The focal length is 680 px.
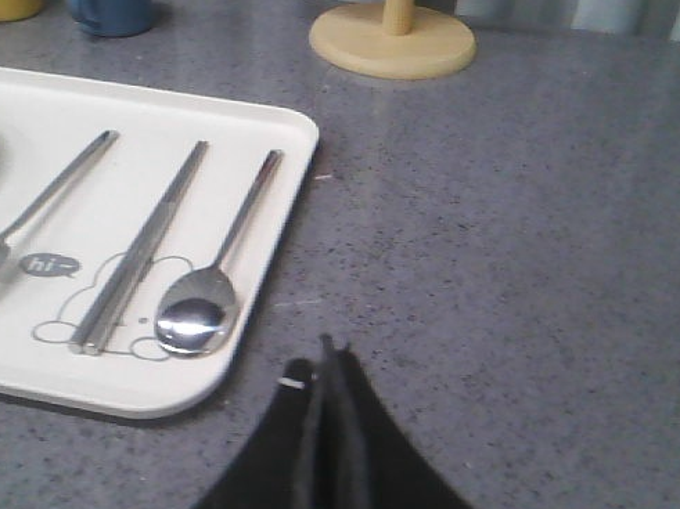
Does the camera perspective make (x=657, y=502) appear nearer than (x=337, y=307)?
Yes

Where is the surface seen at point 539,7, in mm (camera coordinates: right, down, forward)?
(198, -245, 679)

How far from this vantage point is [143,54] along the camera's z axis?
55.7cm

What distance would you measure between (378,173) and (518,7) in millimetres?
343

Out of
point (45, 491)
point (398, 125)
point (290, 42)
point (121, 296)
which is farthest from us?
point (290, 42)

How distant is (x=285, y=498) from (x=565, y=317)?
0.992 feet

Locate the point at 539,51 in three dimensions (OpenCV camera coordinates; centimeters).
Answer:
(18.1, -18.4, 62.2)

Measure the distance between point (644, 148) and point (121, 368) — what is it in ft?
1.28

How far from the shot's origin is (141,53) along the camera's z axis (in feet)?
1.84

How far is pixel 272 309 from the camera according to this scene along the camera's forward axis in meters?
0.34

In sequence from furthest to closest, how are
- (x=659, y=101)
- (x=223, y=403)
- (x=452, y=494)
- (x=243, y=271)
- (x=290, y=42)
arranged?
(x=290, y=42)
(x=659, y=101)
(x=243, y=271)
(x=223, y=403)
(x=452, y=494)

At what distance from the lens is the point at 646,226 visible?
16.54 inches

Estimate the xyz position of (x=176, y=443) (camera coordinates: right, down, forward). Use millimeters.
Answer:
(-66, 76, 277)

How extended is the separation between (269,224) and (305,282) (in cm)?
5.1

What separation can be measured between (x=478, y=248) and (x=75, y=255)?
22.1 centimetres

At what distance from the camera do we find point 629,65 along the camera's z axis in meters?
0.61

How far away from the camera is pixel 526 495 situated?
274mm

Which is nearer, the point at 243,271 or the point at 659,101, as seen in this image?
the point at 243,271

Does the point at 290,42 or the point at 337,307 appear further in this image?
the point at 290,42

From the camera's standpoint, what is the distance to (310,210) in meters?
0.41

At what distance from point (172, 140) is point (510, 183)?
22.5 cm

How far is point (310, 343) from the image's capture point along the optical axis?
0.32 m

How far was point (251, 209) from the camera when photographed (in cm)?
39.9
